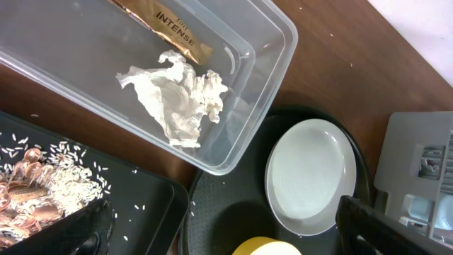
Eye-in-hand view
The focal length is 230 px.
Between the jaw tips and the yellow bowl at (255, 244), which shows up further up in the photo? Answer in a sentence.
In the photo, the jaw tips appear further up.
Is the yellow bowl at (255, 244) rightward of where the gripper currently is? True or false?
true
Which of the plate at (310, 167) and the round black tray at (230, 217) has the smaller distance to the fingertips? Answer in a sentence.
For the plate at (310, 167) versus the round black tray at (230, 217), the item nearer the tool tip is the round black tray.
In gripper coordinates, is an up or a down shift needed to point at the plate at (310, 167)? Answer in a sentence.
To aim directly at the plate at (310, 167), the end effector must shift, in its own frame, down.
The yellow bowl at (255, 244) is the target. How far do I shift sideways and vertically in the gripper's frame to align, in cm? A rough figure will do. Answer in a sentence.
The sideways and vertical offset from the gripper's axis to the yellow bowl at (255, 244) is 4 centimeters right and 21 centimeters down.
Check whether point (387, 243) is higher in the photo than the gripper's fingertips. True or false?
False.
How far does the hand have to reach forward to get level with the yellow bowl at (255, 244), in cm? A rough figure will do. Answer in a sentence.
Projected onto the approach axis, the distance from the fingertips to the yellow bowl at (255, 244) comes to 14 centimeters.
